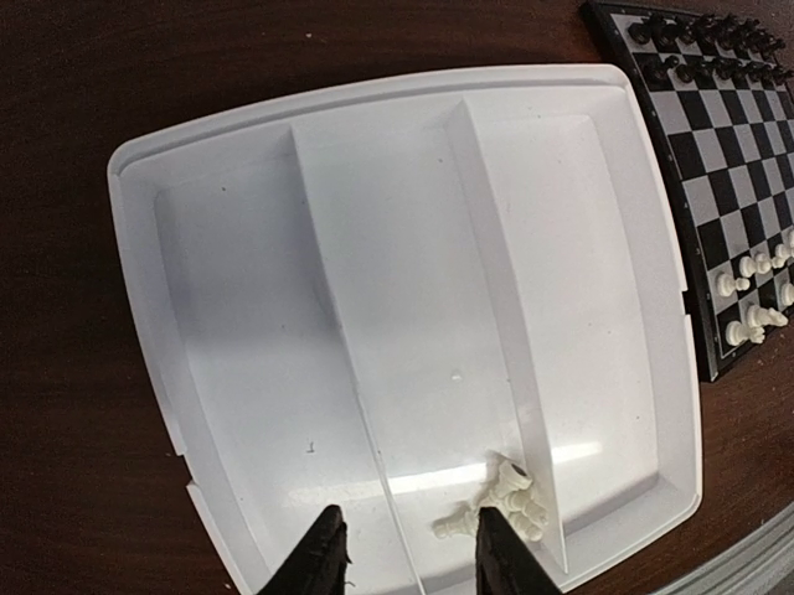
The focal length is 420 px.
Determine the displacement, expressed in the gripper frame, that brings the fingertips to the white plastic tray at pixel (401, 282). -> left: 0.6 centimetres, up: 1.5 centimetres, forward: 12.9 centimetres
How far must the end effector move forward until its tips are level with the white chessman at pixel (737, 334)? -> 14.2 centimetres
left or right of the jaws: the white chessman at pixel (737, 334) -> right
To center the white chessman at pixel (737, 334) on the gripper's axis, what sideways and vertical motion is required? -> right: 22.8 centimetres, down: 2.4 centimetres
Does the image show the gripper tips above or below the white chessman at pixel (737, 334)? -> below
